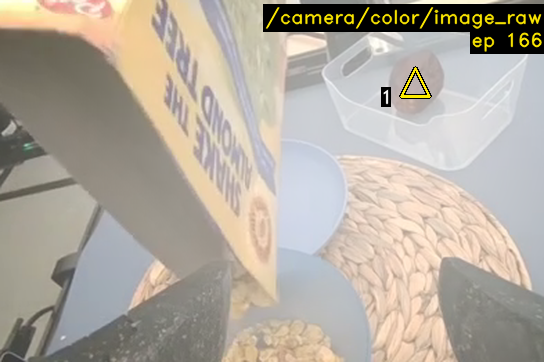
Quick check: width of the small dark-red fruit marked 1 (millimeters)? ~69mm
